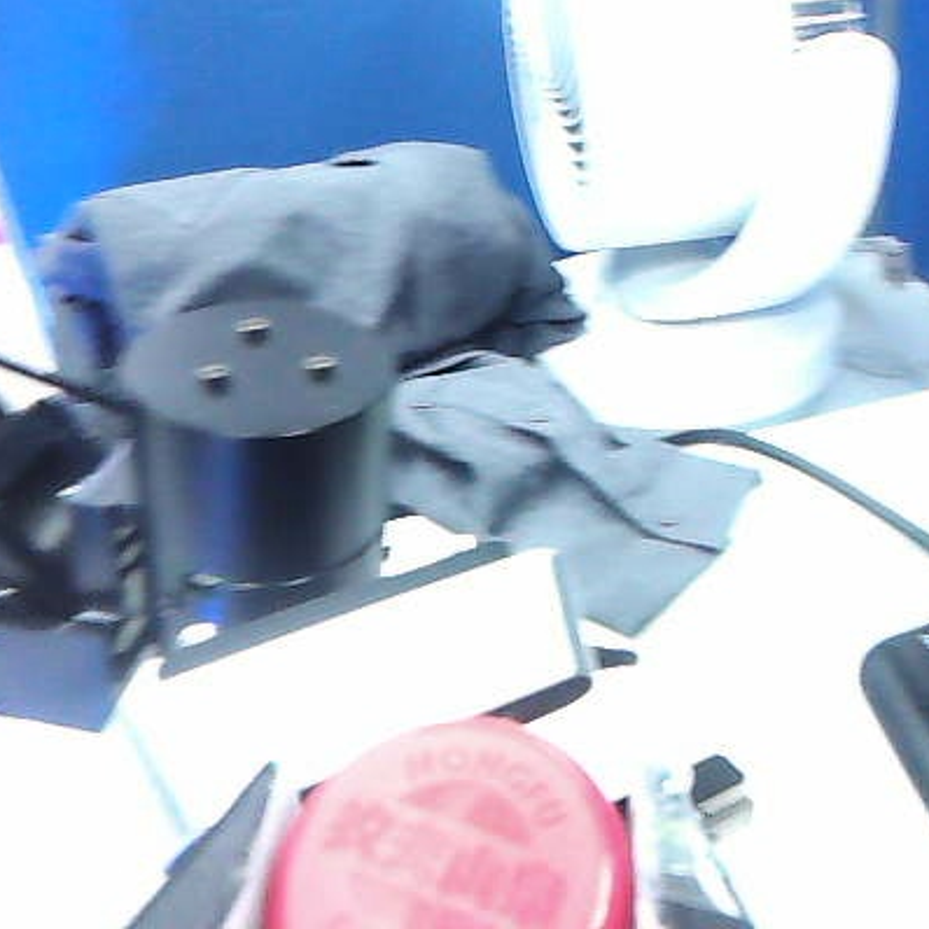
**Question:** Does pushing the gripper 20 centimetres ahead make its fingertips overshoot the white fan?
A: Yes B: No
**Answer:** B

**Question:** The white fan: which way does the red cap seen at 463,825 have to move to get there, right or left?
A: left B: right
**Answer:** B

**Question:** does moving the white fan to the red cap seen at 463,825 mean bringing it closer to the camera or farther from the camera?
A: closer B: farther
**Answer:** A

